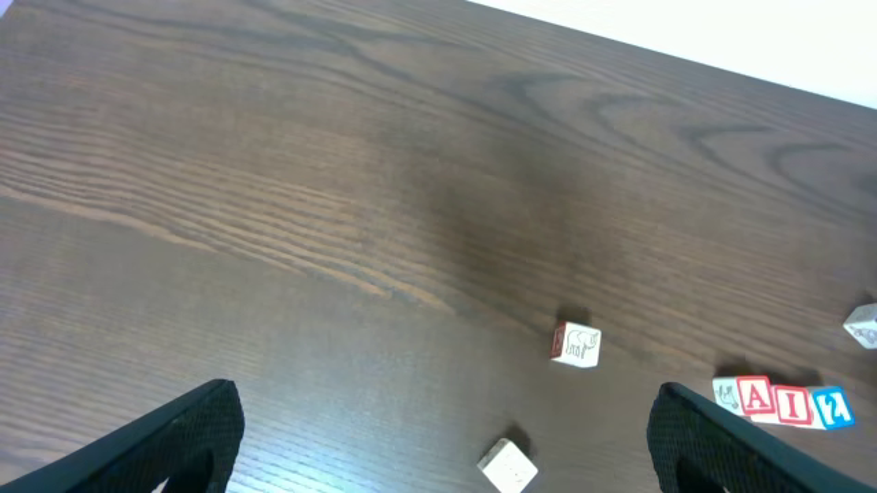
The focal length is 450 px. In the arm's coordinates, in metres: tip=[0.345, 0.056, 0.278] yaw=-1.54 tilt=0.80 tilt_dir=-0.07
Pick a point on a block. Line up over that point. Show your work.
Block: at (577, 337)
Spot straight below the gripper: (402, 403)
Error right in the image ≈ 0.140 m
Error up in the image ≈ 0.052 m
Image right, in the arm's axes = (cos(yaw), sin(yaw)) = (cos(-1.54), sin(-1.54)) = (0.031, -1.000)
Image up, in the arm's axes = (-sin(yaw), cos(yaw)) = (1.000, 0.031)
Move = error right × image right + error up × image up = 0.140 × (0.031, -1.000) + 0.052 × (1.000, 0.031) = (0.056, -0.138) m
New position = tip + move = (0.345, 0.056) + (0.056, -0.138) = (0.401, -0.082) m
Length of the move = √(0.056² + (-0.138)²) = 0.149 m
Lined up before the move (within 0.02 m)? 0.149 ≥ 0.02, so no
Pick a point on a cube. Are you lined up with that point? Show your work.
Cube: at (726, 390)
Spot straight below the gripper: (402, 403)
Error right in the image ≈ 0.272 m
Error up in the image ≈ 0.011 m
Image right, in the arm's axes = (cos(yaw), sin(yaw)) = (cos(-1.54), sin(-1.54)) = (0.031, -1.000)
Image up, in the arm's axes = (-sin(yaw), cos(yaw)) = (1.000, 0.031)
Move = error right × image right + error up × image up = 0.272 × (0.031, -1.000) + 0.011 × (1.000, 0.031) = (0.019, -0.272) m
New position = tip + move = (0.345, 0.056) + (0.019, -0.272) = (0.364, -0.216) m
Length of the move = √(0.019² + (-0.272)²) = 0.273 m
Lined up (within 0.02 m)? 0.273 ≥ 0.02, so no
